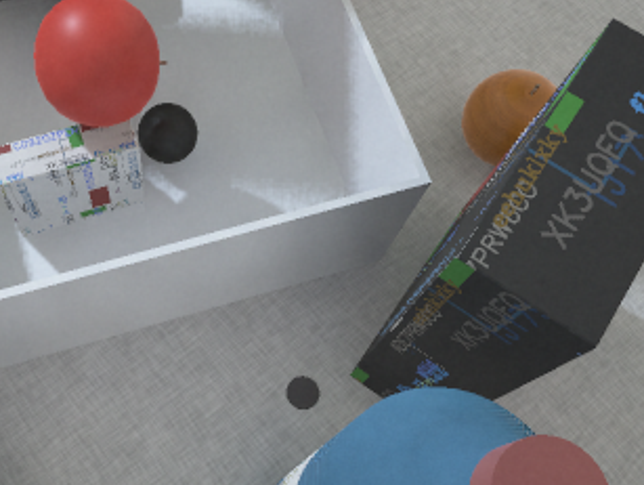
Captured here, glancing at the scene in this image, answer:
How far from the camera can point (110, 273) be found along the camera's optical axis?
15.71 inches

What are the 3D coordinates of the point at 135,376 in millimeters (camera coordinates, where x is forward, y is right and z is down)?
(492, -124, 89)

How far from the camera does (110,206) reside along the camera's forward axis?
1.718ft

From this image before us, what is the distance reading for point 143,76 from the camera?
43.3cm

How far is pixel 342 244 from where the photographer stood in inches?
19.39

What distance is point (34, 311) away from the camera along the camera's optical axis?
410 millimetres

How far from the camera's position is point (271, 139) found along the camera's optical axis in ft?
1.887

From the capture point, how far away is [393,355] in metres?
0.444

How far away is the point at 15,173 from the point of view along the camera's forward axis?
0.447 meters

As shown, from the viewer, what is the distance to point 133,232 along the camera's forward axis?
52.8 cm
